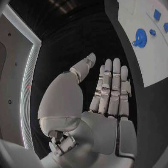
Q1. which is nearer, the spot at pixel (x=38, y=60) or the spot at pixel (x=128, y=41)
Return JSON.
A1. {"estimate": "spot at pixel (x=128, y=41)"}

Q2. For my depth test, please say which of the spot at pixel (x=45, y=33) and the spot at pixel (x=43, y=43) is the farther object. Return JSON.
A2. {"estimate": "spot at pixel (x=43, y=43)"}

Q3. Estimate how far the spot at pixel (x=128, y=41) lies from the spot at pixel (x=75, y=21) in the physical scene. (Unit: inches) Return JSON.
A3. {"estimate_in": 41.6}

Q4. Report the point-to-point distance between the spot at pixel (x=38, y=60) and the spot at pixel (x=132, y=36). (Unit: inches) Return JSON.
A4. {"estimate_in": 68.3}

